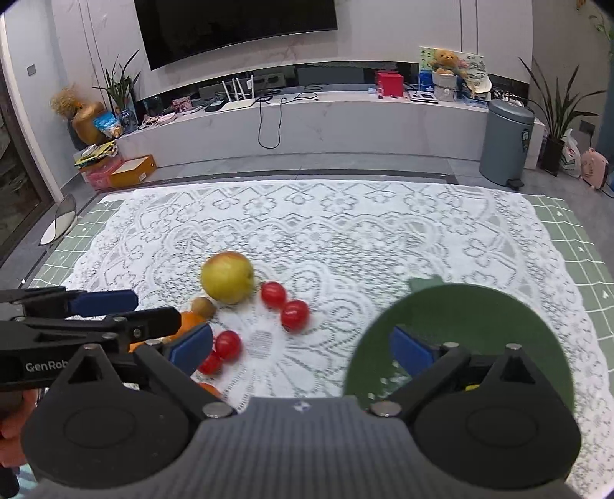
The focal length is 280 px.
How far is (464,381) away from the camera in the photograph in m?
0.074

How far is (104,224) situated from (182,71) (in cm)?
154.9

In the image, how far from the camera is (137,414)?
4.7cm

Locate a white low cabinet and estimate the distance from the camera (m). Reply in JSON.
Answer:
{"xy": [307, 115], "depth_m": 1.405}

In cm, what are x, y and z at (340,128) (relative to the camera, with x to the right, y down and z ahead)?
(20.4, -69.7, 142.3)

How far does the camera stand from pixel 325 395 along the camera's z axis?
0.256 meters

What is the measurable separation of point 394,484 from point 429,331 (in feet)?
0.806

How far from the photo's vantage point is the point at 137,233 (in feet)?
1.644

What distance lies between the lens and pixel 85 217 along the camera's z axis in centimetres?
60.7

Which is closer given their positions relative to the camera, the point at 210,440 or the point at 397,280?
the point at 210,440

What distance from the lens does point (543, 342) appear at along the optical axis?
0.179 m

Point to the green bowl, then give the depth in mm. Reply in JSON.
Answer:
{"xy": [472, 319], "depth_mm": 235}

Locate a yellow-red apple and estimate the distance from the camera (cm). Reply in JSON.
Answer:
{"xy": [227, 277], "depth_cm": 31.9}

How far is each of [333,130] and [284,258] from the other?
49.90 inches

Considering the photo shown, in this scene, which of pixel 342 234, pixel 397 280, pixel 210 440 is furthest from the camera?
pixel 342 234

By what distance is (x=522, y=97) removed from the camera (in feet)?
3.819

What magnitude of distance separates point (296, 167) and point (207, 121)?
2.059 feet

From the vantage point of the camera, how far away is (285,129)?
1.482 meters

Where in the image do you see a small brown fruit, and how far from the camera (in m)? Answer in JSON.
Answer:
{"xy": [202, 306], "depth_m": 0.330}

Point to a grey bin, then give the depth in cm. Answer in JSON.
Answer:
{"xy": [505, 140], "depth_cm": 103.0}

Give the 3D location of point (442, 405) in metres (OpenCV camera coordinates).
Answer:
(0.031, 0.033, 0.053)

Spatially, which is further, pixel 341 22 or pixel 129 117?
pixel 129 117
